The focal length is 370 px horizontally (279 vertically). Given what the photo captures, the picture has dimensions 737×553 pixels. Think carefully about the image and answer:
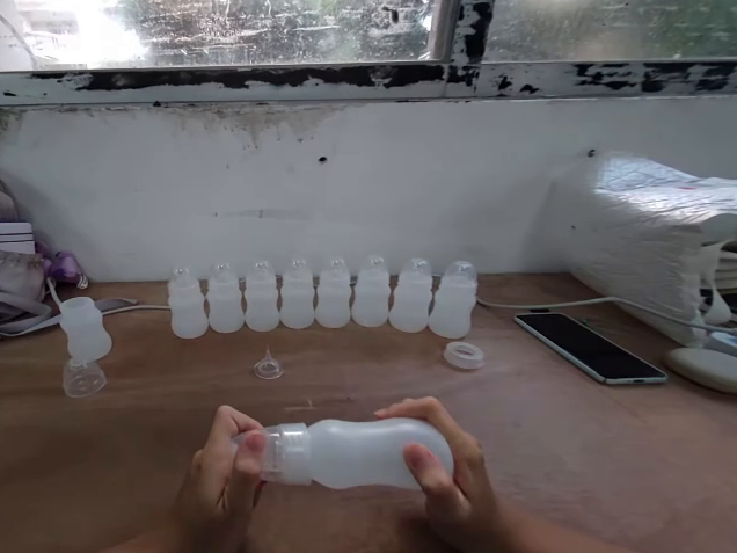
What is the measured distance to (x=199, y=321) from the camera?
1.620 feet

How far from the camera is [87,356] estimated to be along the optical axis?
0.382m

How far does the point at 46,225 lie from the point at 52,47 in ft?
30.607

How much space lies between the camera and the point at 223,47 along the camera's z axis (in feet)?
1.623

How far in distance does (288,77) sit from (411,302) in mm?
503

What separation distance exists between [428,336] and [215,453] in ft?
1.242

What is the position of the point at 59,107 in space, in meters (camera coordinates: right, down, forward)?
(-0.485, -0.357, 0.439)

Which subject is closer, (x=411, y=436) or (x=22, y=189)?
(x=411, y=436)

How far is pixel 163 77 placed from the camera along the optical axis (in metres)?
0.482

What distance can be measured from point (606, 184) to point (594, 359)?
1.097 feet

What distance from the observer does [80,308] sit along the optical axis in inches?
15.01

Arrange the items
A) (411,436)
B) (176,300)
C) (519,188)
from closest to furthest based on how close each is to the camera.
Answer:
(411,436), (176,300), (519,188)

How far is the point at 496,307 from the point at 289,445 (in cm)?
50.5

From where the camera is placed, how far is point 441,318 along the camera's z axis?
577 mm

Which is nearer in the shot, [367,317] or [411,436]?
[411,436]

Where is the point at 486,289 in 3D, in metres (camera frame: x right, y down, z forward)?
(0.203, 0.024, 0.785)

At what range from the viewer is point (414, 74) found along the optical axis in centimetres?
60.1

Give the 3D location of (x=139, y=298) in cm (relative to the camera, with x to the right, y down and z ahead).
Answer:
(-39.4, 5.9, 57.5)

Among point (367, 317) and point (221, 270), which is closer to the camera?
point (221, 270)

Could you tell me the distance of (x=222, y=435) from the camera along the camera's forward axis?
0.864 ft

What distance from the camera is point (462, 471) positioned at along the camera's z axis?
0.286 m

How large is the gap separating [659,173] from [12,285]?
1021 mm

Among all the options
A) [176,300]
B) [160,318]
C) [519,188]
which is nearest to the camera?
[176,300]
